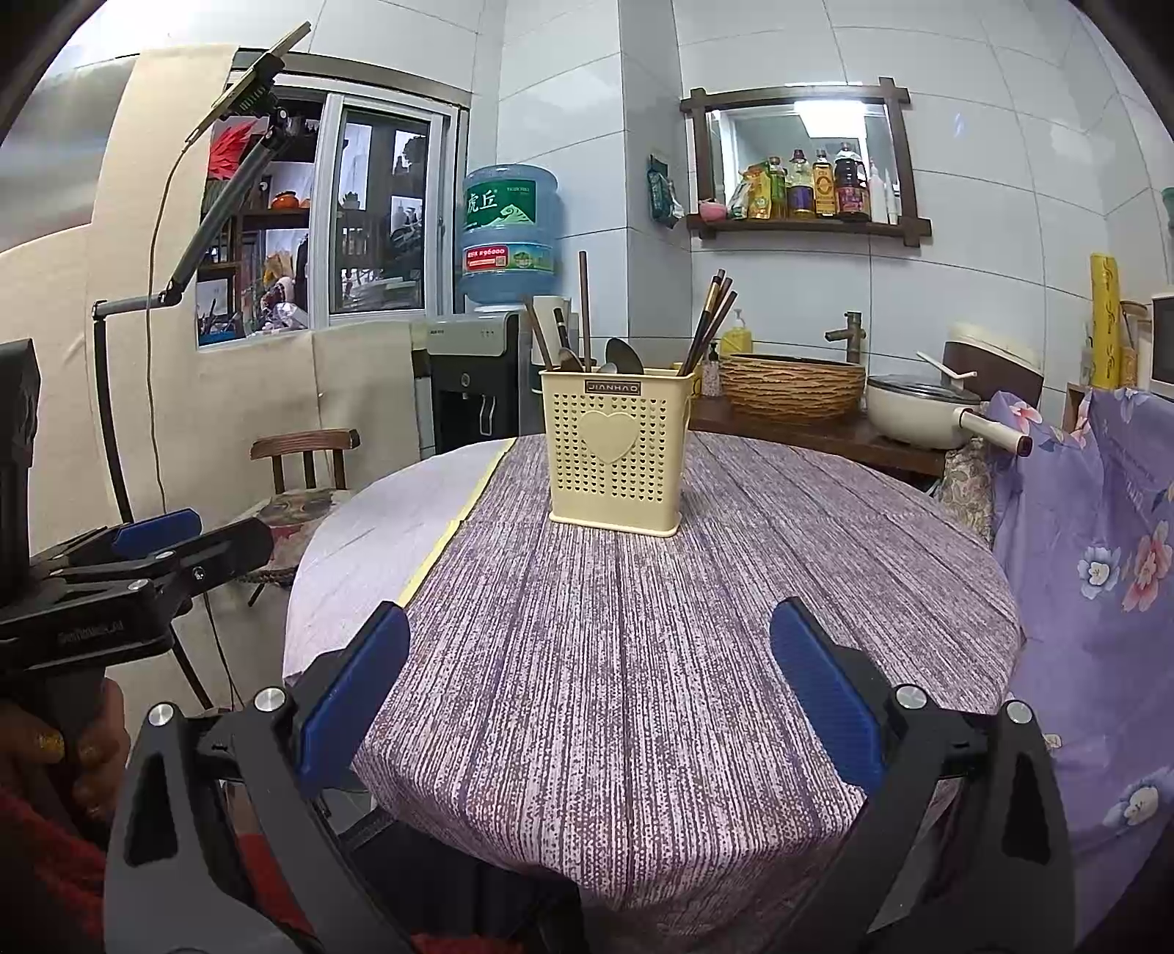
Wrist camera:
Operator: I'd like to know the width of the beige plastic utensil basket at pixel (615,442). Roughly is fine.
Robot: about 13 centimeters
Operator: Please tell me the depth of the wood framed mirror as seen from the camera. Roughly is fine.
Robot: about 110 centimeters
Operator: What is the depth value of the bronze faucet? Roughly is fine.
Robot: about 102 centimeters
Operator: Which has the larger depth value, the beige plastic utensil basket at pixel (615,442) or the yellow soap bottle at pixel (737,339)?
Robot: the yellow soap bottle
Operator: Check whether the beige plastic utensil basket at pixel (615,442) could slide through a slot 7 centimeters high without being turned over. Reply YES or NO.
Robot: NO
